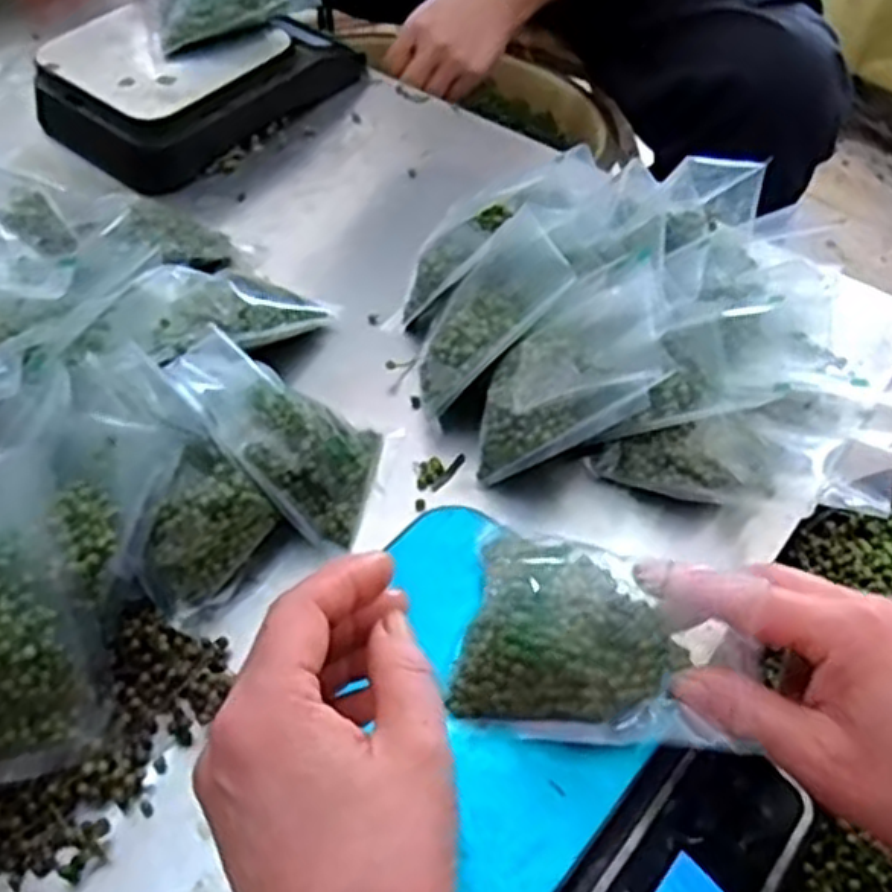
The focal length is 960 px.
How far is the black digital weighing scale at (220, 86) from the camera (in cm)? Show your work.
Edges: (36, 111), (364, 61)
Physical size ≈ 25.4 cm
Size in the image = √((364 − 36)² + (111 − 61)²) = 332 px
Depth = focal length × physical size / size in the image = 960 × 25.4 / 332 = 73.4 cm
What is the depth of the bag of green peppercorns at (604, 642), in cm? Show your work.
Edges: (466, 630), (757, 668)
Physical size ≈ 11.7 cm
Size in the image = √((757 − 466)² + (668 − 630)²) = 293 px
Depth = focal length × physical size / size in the image = 960 × 11.7 / 293 = 38.3 cm
